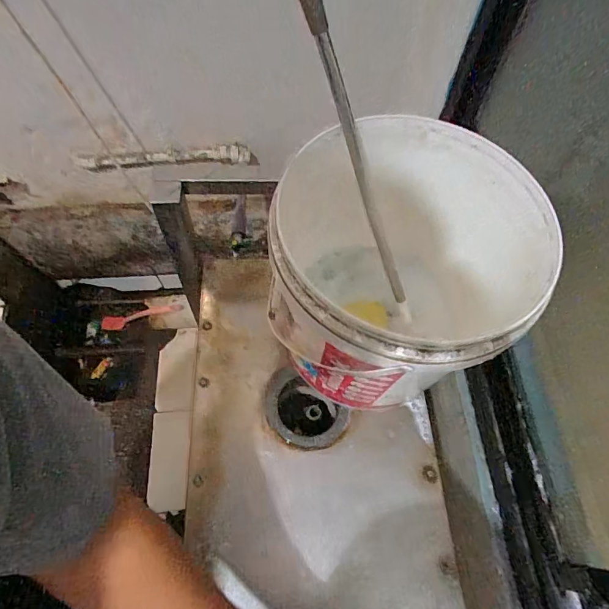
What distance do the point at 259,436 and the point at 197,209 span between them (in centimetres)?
78.5

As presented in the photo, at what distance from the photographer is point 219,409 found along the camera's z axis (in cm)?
64.2

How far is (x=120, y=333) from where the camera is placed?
5.211 feet

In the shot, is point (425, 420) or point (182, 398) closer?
point (425, 420)

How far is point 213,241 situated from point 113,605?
1.032 m

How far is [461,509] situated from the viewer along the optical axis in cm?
60.6

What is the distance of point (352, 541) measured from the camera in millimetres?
577

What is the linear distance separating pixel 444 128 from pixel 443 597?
58.7 cm

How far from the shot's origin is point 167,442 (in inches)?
52.58

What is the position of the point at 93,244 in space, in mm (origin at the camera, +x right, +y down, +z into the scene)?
(-632, -179, 1250)

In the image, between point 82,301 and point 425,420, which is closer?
point 425,420

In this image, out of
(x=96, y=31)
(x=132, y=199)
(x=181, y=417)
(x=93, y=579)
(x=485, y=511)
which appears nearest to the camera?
(x=93, y=579)

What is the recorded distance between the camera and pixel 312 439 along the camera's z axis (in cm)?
63.3

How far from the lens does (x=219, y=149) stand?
1002 mm

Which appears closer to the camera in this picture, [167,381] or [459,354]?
[459,354]

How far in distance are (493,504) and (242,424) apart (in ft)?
1.238

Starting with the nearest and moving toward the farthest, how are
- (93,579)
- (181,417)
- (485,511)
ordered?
(93,579)
(485,511)
(181,417)

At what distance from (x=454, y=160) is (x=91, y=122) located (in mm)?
755

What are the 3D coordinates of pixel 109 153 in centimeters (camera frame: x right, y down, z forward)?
(-44.0, -34.1, 94.1)

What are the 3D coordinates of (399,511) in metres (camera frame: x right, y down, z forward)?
(0.136, 0.297, 0.597)

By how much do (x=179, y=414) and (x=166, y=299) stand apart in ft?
1.412

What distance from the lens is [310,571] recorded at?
554mm

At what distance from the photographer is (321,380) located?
58.7cm
